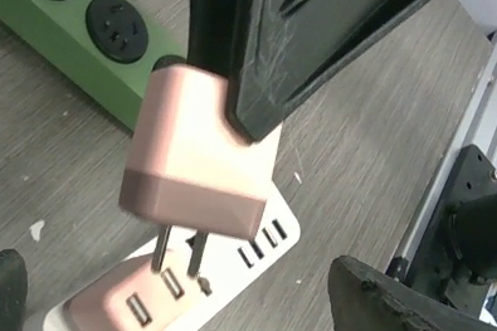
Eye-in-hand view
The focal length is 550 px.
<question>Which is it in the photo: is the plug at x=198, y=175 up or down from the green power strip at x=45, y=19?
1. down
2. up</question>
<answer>1.</answer>
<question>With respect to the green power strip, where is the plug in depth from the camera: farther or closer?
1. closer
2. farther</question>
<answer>1.</answer>
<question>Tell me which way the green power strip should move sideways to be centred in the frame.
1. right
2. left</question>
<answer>1.</answer>
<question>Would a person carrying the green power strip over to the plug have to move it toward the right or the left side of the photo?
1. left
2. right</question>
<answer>2.</answer>
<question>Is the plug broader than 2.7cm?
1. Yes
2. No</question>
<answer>1.</answer>
